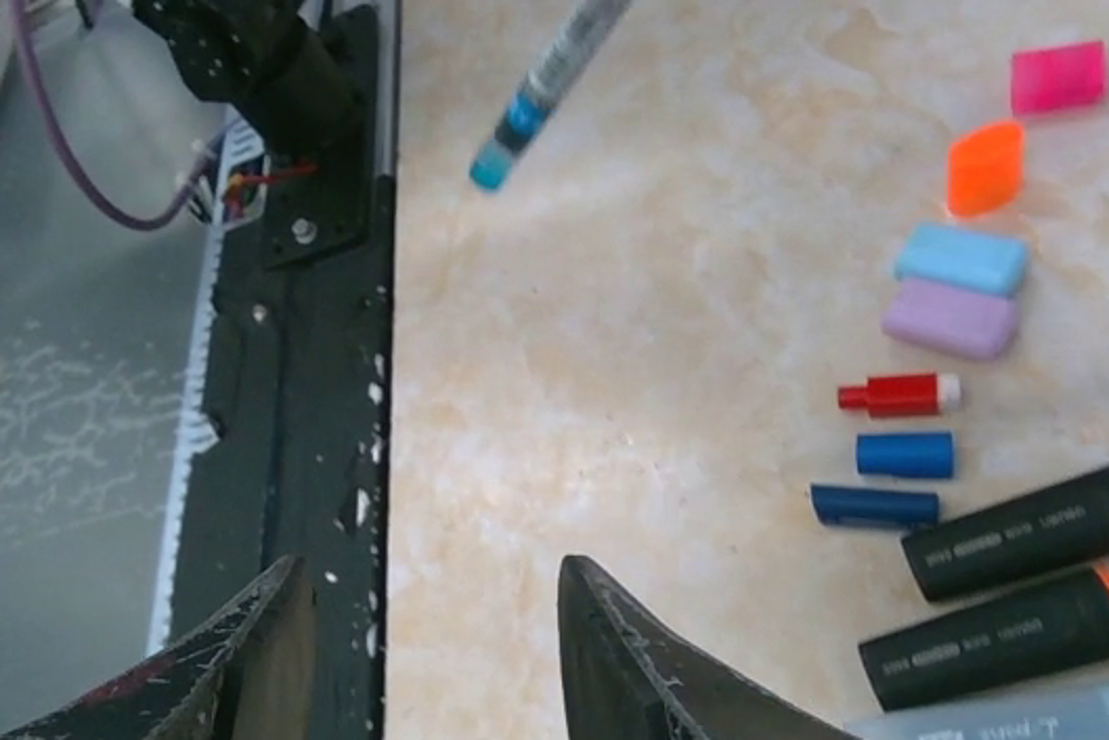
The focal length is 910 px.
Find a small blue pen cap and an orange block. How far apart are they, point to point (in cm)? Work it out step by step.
Small blue pen cap: pixel (915, 455), depth: about 31.3 cm
Orange block: pixel (988, 151), depth: about 32.9 cm
Difference across the image: about 11.7 cm
Depth difference = 32.9 - 31.3 = 1.6 cm
Straight-line distance = sqrt(difference across the image^2 + depth difference^2) = sqrt(11.7^2 + 1.6^2) = 11.8 cm
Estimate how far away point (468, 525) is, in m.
0.397
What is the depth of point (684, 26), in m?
0.465
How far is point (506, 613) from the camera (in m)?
0.372
